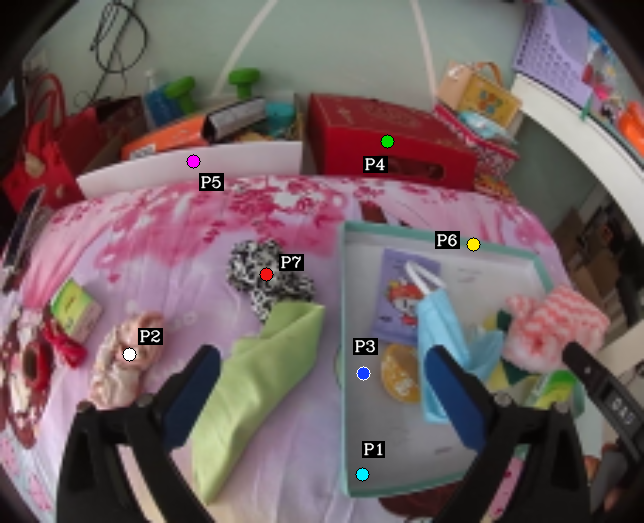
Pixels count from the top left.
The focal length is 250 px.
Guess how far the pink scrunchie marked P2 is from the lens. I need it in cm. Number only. 14.2
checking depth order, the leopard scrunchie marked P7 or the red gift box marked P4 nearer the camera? leopard scrunchie
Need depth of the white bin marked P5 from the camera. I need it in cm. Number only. 29.3
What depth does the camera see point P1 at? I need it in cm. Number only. 13.6
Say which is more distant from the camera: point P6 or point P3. point P6
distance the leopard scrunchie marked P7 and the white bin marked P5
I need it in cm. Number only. 23.9
